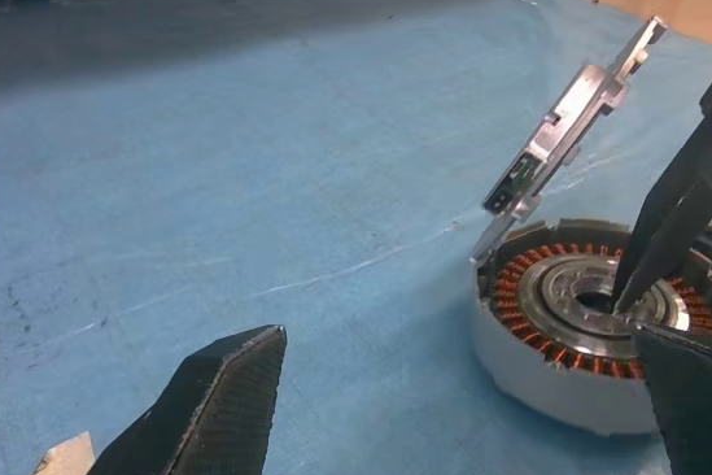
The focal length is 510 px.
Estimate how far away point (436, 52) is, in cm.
42.0
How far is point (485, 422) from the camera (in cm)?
17.7
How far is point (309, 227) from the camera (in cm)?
24.8
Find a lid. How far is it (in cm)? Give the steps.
Pixel: (597, 91)
Edges: (543, 120), (579, 148)
Span in the image = √((579 − 543)² + (148 − 120)²) = 46 px
Physical span ≈ 1.4 cm
Depth = focal length × physical span ÷ span in the image = 510 × 1.4 ÷ 46 = 15.5 cm
